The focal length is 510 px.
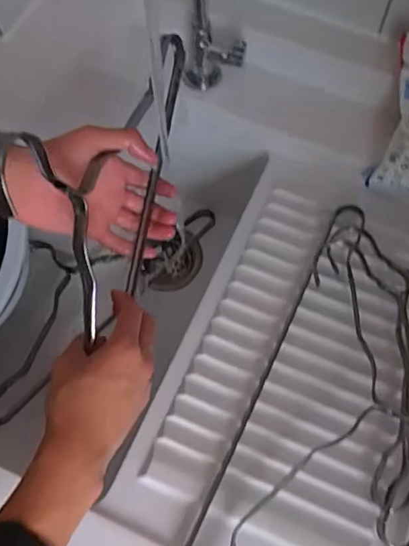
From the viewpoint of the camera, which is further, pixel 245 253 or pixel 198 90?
pixel 198 90

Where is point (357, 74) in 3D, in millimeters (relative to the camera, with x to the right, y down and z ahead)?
(178, -230, 578)

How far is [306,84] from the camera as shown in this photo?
59.4 cm

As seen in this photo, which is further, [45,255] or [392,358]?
[45,255]

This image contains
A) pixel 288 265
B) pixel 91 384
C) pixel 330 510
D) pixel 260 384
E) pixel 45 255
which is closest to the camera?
pixel 91 384

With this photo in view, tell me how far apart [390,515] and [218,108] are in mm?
464

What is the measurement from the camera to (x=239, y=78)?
60.3 centimetres

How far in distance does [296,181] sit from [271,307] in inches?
6.73

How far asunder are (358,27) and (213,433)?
46.4 cm

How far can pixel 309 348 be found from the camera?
0.51m

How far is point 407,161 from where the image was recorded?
519 millimetres

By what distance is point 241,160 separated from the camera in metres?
0.65

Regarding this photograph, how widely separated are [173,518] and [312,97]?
0.47 meters

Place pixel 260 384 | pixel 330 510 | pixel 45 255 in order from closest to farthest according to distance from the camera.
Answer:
pixel 330 510, pixel 260 384, pixel 45 255

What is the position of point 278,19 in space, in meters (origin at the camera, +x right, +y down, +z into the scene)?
(0.085, -0.290, 0.576)

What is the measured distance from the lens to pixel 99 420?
378mm

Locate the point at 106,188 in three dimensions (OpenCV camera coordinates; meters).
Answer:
(-0.086, -0.075, 0.459)

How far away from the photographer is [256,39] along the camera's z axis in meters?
0.59

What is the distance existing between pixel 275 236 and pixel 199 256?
22.7 centimetres

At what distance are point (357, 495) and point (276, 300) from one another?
0.20 meters

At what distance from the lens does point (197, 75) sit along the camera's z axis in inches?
23.76

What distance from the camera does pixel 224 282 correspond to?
21.49 inches

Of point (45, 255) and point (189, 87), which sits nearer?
point (189, 87)
